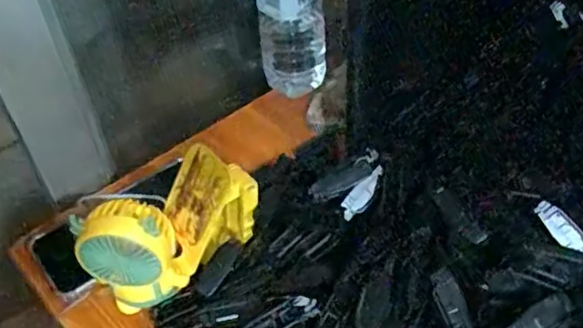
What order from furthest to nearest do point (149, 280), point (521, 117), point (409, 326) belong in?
point (521, 117)
point (149, 280)
point (409, 326)

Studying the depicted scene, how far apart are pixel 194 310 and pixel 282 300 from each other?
7.3 cm

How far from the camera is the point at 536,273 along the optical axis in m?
0.376

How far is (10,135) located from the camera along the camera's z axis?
1557mm

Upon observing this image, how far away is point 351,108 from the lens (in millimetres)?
501

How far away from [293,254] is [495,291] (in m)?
0.146

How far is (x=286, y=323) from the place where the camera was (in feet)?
1.357

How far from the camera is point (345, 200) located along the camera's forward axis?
0.444 metres

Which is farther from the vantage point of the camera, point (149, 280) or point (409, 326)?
point (149, 280)

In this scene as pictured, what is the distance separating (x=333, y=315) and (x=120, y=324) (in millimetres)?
177

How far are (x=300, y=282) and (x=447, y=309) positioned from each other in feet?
0.345

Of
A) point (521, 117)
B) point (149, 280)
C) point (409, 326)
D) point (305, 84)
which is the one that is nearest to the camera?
point (409, 326)

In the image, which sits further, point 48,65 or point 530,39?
point 48,65

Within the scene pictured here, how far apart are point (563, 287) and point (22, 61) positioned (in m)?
0.635

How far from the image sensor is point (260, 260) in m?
0.454

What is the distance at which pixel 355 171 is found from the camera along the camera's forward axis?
1.502ft

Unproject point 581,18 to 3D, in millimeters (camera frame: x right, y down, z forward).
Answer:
(227, -114, 460)

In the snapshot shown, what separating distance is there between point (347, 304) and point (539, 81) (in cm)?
24.2

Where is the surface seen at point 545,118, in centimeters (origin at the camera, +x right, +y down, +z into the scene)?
(21.1, -3.8, 48.7)

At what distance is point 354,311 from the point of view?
1.331ft

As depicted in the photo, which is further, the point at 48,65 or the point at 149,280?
the point at 48,65

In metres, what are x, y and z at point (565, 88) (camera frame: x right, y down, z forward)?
(0.224, -0.062, 0.480)

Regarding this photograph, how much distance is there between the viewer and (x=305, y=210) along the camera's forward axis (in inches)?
18.11
